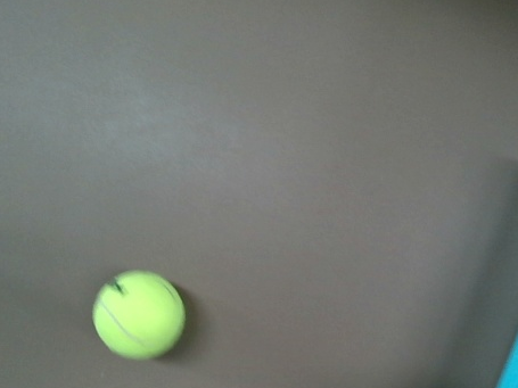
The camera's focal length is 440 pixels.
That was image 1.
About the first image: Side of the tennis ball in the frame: left.
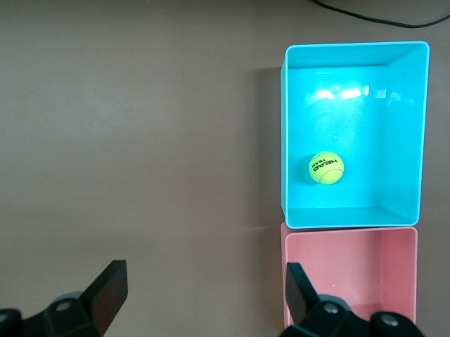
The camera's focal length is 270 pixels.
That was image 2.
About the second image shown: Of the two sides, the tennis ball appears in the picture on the right.
